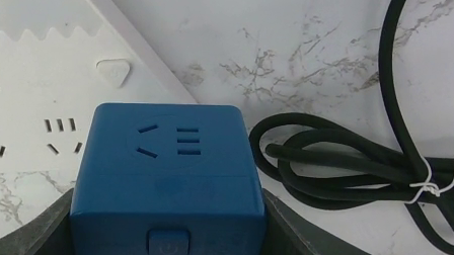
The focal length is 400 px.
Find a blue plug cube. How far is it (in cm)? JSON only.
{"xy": [167, 215], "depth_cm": 11.6}
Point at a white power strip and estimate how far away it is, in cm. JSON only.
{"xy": [54, 52], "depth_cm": 18.4}
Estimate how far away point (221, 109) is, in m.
0.155
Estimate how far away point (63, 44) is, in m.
0.182
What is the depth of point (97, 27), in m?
0.181
